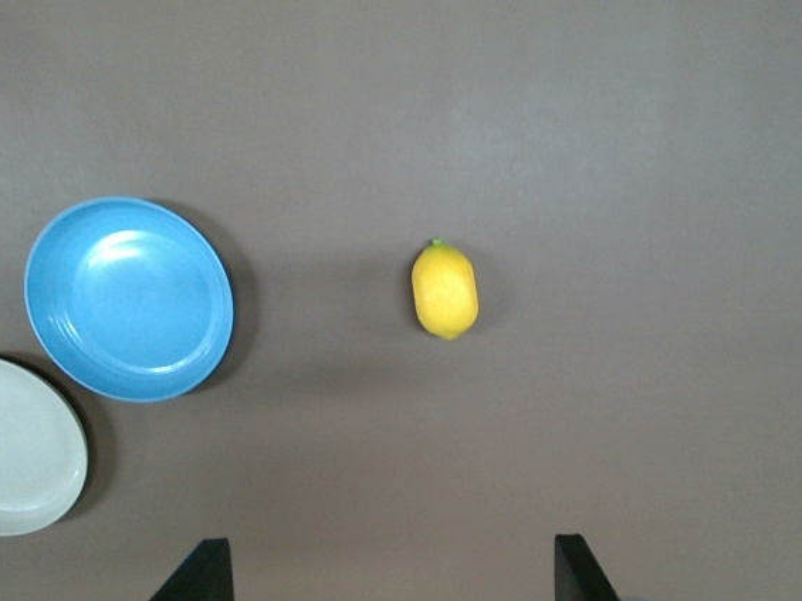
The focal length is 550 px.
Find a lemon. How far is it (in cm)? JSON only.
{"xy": [445, 287], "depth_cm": 48.6}
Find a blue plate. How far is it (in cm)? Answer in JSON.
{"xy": [125, 287], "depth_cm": 53.7}
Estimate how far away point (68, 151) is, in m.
0.513
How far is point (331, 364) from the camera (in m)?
0.564
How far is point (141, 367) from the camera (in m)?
0.553
